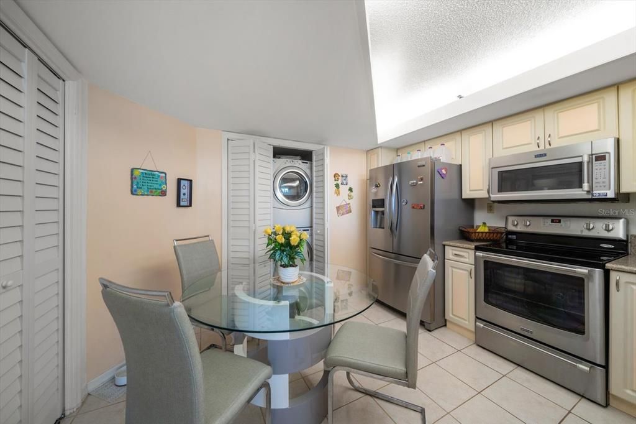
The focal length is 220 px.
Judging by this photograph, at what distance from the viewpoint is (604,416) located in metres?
1.33

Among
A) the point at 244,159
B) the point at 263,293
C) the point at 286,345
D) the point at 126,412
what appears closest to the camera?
the point at 126,412

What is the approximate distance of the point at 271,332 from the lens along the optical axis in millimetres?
1018

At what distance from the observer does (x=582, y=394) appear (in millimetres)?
1462

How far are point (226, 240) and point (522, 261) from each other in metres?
2.75

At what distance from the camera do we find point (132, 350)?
0.81m

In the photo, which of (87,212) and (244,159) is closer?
(87,212)

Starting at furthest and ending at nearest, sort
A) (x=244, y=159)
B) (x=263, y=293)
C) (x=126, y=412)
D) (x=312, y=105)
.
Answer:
(x=244, y=159)
(x=312, y=105)
(x=263, y=293)
(x=126, y=412)

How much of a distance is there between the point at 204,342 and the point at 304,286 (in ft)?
4.09

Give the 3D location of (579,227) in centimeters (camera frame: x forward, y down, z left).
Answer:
(179, 12, -209)

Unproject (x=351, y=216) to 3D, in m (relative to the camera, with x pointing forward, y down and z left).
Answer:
(3.33, 0.06, -0.49)

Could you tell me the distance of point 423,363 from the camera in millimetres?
1816

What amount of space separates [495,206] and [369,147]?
5.49ft

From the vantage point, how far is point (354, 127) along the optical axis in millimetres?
2434

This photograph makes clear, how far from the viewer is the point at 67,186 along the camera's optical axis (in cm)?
135

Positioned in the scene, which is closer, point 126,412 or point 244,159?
point 126,412

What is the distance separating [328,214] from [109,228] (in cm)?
221

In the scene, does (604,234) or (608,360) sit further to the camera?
(604,234)

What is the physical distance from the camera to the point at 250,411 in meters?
1.37

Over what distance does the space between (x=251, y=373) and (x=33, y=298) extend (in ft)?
3.77

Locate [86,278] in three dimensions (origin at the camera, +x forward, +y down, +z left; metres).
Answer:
(1.46, 0.43, 1.52)

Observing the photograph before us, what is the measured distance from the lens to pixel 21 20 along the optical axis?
0.99 m

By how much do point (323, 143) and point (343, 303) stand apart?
2238 millimetres
